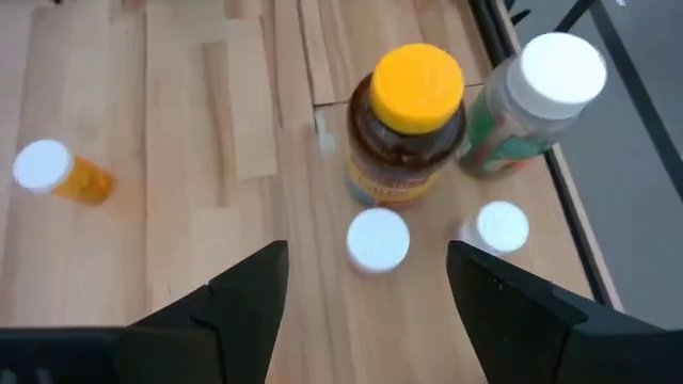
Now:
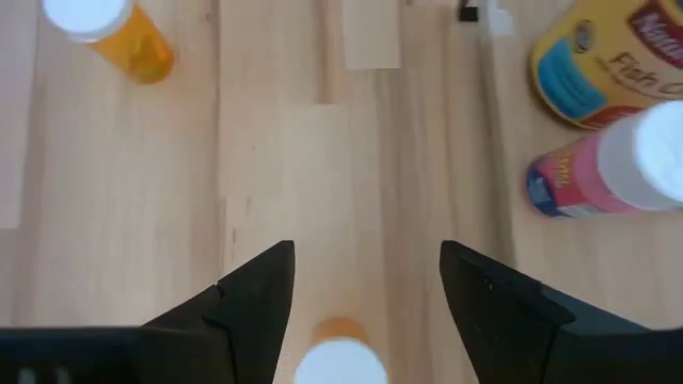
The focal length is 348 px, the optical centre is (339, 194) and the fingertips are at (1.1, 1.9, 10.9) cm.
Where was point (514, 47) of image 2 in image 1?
[337, 160]
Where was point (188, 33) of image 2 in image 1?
[123, 165]
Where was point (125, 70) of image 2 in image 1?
[76, 200]
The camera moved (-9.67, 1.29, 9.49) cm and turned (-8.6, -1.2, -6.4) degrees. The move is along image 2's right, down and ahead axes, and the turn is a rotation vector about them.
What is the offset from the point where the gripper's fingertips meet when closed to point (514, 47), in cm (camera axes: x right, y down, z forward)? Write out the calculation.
Same point in image 1: (337, 160)
Lens distortion: small
Corrected for the turn = (337, 160) rotated by (8.6, 1.2, 6.4) degrees = (351, 107)
Disparity in x = 351 − 514 = -163 px
Pixels from centre = 351 − 339 = 12 px
Depth = (focal length × move right − pixels from centre × move ahead) ÷ disparity = (348 × (-9.67) − 12 × 9.49) ÷ (-163) = (-3365.16 − 113.88) ÷ (-163) = -3479.04 ÷ (-163) = 21.3 cm
Right of the camera = (x − centre x) × depth ÷ focal length = (514 − 339) × 21.3 ÷ 348 = 10.7 cm
Down from the camera = (y − centre y) × depth ÷ focal length = (47 − 194) × 21.3 ÷ 348 = -9.0 cm
From the fingertips = (right, down, depth) − fingertips = (10.7, -9.0, 21.3) − (1.1, 1.9, 10.9) = (9.6, -10.9, 10.4) cm
Is that point where the fingertips would close? no
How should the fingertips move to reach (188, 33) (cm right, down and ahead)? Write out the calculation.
Same point in image 1: (123, 165)
Lens distortion: small
Corrected for the turn = (123, 165) rotated by (8.6, 1.2, 6.4) degrees = (134, 88)
Disparity in y = 88 − 33 = 55 px
Pixels from centre = 88 − 194 = -106 px
Depth = (focal length × move down − pixels from centre × move ahead) ÷ disparity = (348 × 1.29 − (-106) × 9.49) ÷ 55 = (448.92 − (-1005.94)) ÷ 55 = 1454.86 ÷ 55 = 26.5 cm
Right of the camera ≈ -11.6 cm
Down from the camera ≈ -12.4 cm
From the fingertips = (right, down, depth) − fingertips = (-11.6, -12.4, 26.5) − (1.1, 1.9, 10.9) = (-12.7, -14.3, 15.6) cm
Is that point where the fingertips would close? no
